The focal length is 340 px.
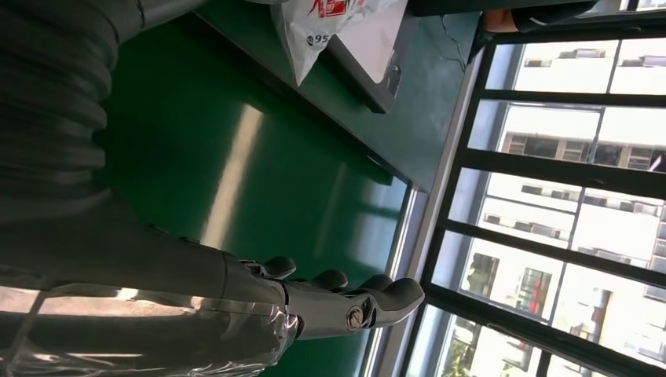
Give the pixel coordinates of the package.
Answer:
(334, 24)

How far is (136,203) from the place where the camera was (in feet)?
0.956
